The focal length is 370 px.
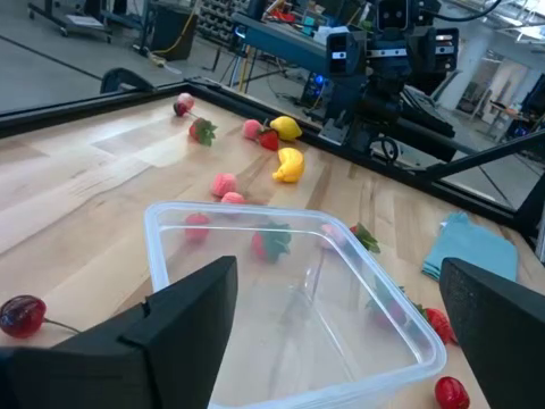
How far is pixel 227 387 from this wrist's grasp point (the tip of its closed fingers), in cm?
19.2

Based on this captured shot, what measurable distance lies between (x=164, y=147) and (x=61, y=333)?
328mm

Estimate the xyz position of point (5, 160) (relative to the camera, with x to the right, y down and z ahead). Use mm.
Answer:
(-272, -45, 402)

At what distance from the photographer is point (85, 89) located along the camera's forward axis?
2630mm

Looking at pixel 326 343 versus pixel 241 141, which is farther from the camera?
pixel 241 141

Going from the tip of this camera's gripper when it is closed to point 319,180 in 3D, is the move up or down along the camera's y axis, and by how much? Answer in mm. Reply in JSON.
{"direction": "up", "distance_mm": 59}

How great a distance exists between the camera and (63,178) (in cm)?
40.4

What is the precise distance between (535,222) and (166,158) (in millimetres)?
665

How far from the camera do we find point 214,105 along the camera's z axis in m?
0.756

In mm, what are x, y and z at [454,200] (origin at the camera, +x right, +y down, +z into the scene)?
(348, -8, 669)

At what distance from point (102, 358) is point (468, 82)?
4270mm

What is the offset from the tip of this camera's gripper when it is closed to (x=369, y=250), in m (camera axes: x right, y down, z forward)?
(0.101, 0.037, 0.340)

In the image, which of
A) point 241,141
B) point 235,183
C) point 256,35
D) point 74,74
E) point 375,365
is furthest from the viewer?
point 74,74

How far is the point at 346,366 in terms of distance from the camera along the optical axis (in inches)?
11.62

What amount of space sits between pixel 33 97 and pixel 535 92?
162.92 inches

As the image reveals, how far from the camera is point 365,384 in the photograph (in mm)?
183

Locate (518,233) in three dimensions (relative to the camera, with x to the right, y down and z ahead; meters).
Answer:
(0.465, 0.055, 0.650)

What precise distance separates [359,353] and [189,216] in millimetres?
171

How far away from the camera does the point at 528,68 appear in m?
3.383

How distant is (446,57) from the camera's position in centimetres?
46.4

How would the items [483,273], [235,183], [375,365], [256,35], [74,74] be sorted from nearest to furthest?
[483,273] < [375,365] < [235,183] < [256,35] < [74,74]

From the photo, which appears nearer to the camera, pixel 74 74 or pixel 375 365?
pixel 375 365

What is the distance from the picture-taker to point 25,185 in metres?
0.377

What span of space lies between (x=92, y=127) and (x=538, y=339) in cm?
55.9

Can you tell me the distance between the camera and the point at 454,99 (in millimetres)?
3685

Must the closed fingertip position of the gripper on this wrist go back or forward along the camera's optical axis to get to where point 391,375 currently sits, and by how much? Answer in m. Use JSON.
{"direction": "forward", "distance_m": 0.082}

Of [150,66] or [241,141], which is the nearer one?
[241,141]
